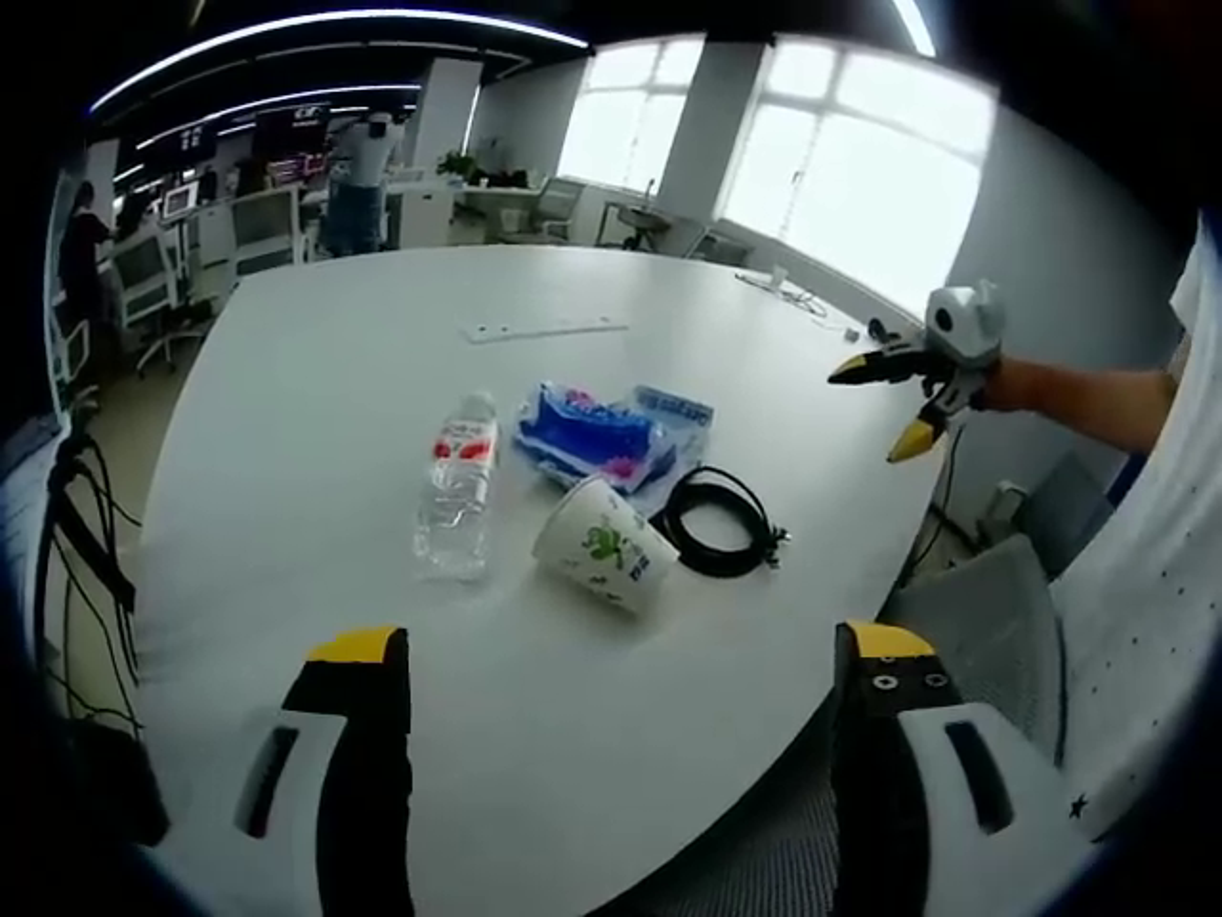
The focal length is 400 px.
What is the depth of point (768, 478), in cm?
43.9
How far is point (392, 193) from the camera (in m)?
2.13
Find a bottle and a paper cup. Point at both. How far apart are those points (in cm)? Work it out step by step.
Bottle: at (451, 520), depth ≈ 23.9 cm
Paper cup: at (596, 539), depth ≈ 24.7 cm
Difference in the image plane ≈ 9.4 cm
Depth difference = 24.7 − 23.9 = 0.8 cm
Distance = √(difference in the image plane² + depth difference²) = √(9.4² + 0.8²) = 9.4 cm
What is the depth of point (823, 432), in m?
0.57
